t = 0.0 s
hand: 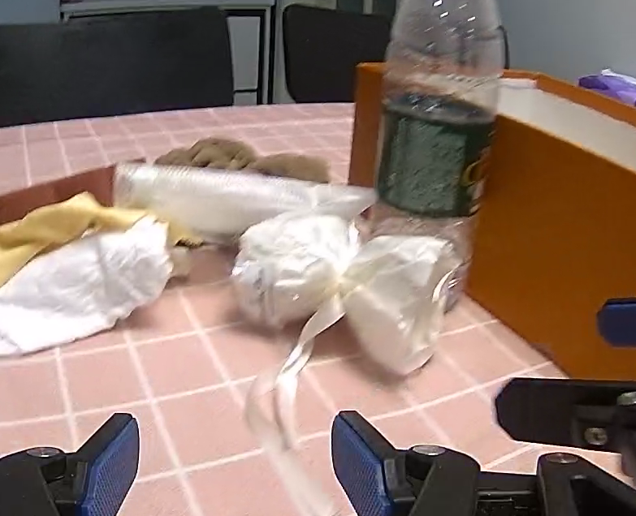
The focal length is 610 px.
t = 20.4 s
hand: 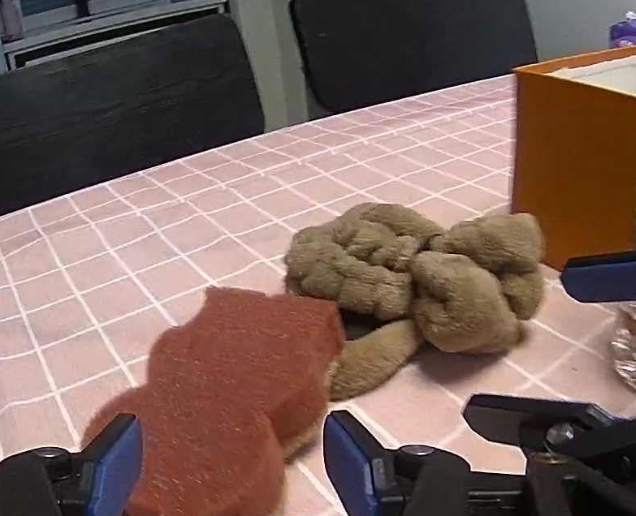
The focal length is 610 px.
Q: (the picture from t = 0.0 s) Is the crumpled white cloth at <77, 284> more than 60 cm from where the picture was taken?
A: No.
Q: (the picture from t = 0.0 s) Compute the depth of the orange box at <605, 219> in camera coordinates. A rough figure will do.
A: Close to 28 cm.
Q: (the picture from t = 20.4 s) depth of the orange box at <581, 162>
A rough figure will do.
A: I'd say 32 cm.
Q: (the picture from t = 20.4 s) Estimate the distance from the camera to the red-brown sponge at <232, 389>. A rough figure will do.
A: Looks like 23 cm.
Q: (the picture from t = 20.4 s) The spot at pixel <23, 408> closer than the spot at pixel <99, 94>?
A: Yes.
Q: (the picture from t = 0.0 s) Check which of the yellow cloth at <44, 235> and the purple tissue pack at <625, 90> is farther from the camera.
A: The farther one is the purple tissue pack.
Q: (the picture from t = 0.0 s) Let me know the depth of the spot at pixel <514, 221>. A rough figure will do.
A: I'd say 34 cm.
